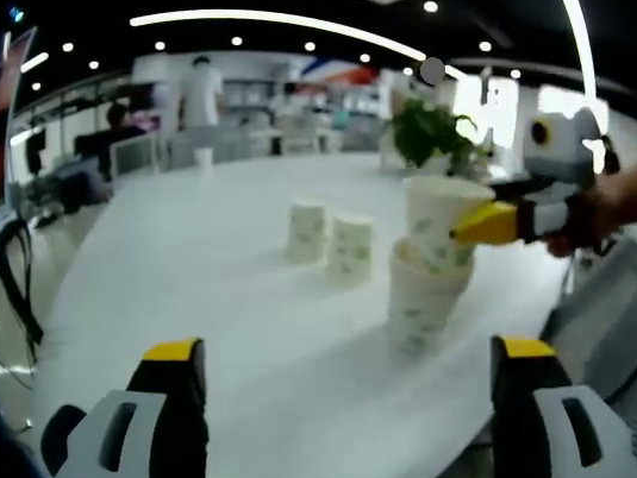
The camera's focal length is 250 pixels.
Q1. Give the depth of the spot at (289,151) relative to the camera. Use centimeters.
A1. 311.9 cm

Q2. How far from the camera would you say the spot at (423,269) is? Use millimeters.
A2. 184 mm

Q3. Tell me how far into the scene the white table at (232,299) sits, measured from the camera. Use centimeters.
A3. 28.8 cm

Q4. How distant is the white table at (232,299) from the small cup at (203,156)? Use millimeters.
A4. 790 mm

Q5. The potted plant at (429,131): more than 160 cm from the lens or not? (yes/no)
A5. no

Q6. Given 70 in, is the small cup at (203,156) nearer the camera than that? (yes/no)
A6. yes

